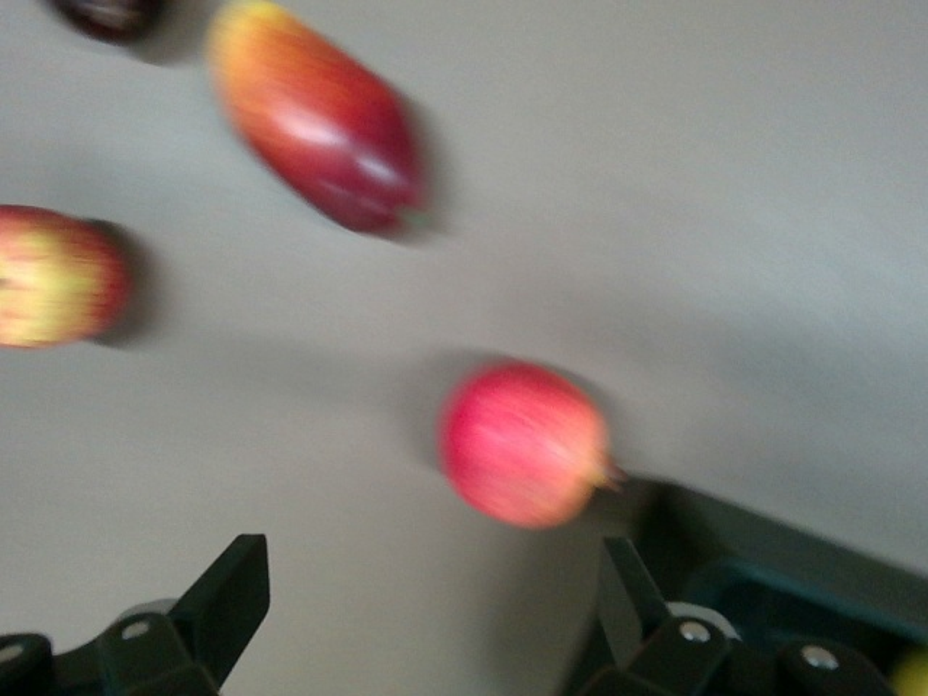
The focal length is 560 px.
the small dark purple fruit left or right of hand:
left
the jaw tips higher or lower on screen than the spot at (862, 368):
lower
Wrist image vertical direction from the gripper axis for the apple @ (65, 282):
up
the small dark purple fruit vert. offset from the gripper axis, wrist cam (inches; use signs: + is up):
8
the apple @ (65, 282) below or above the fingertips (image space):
above
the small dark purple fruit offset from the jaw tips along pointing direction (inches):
5
